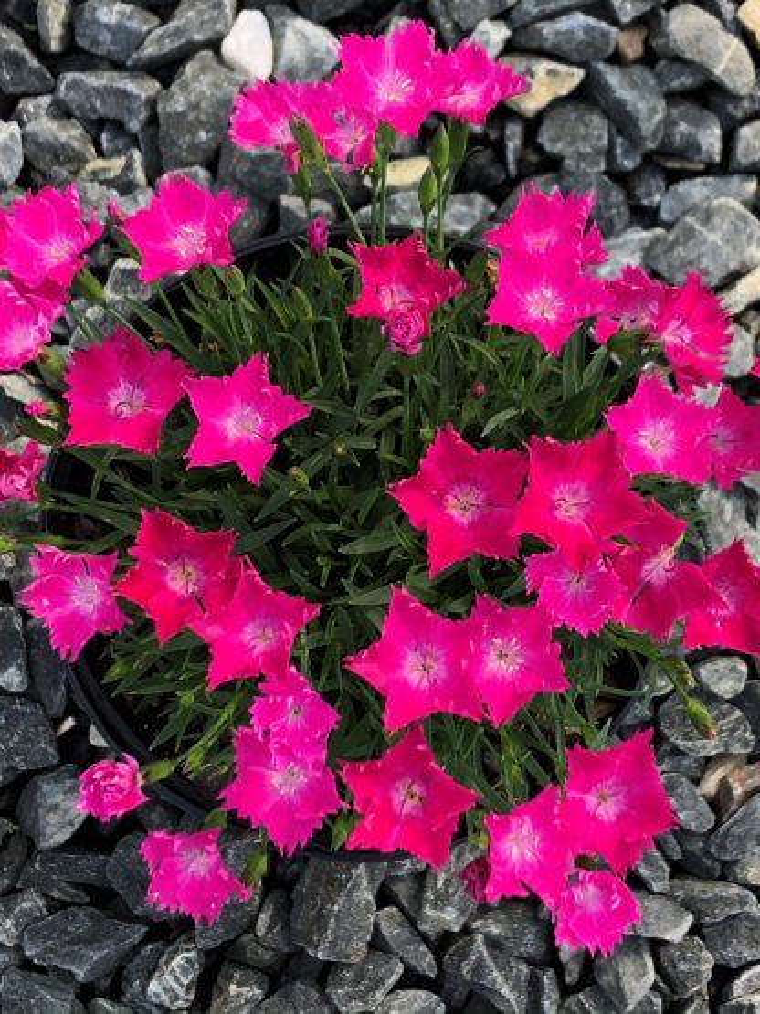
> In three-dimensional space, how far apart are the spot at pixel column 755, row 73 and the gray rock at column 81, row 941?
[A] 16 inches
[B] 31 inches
A
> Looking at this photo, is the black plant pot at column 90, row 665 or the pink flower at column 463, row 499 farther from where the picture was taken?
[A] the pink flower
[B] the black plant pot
B
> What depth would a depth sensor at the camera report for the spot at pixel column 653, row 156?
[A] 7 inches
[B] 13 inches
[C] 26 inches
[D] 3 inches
C
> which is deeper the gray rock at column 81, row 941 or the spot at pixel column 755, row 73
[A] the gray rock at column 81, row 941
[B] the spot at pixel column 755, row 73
B
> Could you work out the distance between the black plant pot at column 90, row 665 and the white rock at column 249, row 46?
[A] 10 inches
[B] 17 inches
A
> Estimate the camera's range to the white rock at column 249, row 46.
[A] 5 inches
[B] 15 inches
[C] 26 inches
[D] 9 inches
C
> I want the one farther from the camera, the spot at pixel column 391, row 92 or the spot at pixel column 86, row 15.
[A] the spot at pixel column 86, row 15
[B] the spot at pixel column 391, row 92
A
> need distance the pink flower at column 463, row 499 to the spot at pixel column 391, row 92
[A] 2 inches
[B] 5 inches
B
